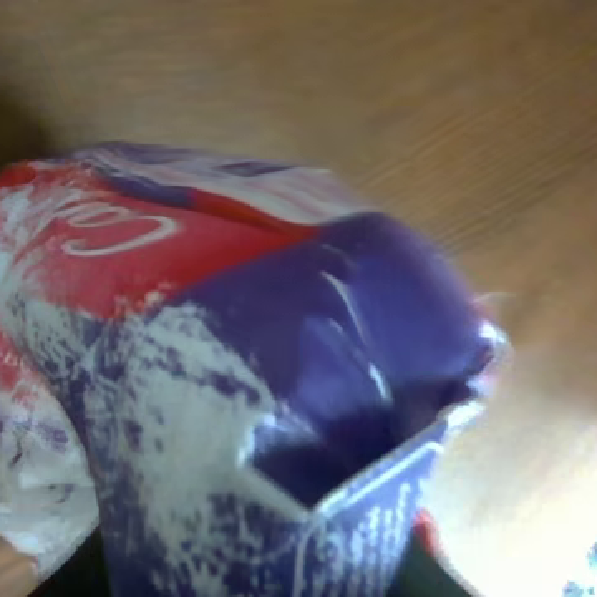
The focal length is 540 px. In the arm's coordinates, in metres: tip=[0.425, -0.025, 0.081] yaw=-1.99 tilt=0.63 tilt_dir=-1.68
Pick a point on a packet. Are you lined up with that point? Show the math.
Packet: pixel (226, 345)
Where the gripper would land if lowered vertically: (82, 349)
Gap right in the picture ≈ -0.016 m (measured in the arm's xy plane; from this camera angle, the point appears right of the landing spot)
Gap up in the picture ≈ 0.037 m
Picture right, in the arm's axes = (cos(yaw), sin(yaw)) = (cos(-1.99), sin(-1.99)) = (-0.407, -0.913)
Picture up, in the arm's axes = (-sin(yaw), cos(yaw)) = (0.913, -0.407)
Move = gap right * picture right + gap up * picture up = -0.016 * (-0.407, -0.913) + 0.037 * (0.913, -0.407) = (0.040, 0.000) m
Target = tip + move = (0.425, -0.025) + (0.040, 0.000) = (0.465, -0.025) m
Distance to move = sqrt(0.040^2 + 0.000^2) = 0.040 m
Lined up (within 0.02 m)? 0.040 >= 0.02, so no
